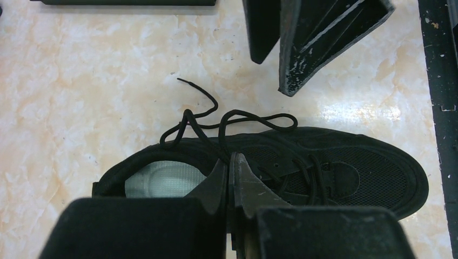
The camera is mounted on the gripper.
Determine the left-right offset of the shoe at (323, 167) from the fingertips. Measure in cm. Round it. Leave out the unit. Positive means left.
-7
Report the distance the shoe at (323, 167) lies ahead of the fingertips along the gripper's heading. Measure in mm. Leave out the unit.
16
